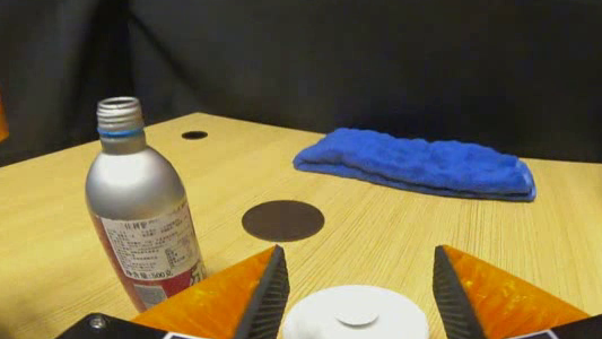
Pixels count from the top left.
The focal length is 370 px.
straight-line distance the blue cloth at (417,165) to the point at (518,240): 21.0 centimeters
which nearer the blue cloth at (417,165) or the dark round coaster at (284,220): the dark round coaster
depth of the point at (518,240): 36.8 centimeters
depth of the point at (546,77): 46.5 centimeters
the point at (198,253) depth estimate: 22.4 centimeters
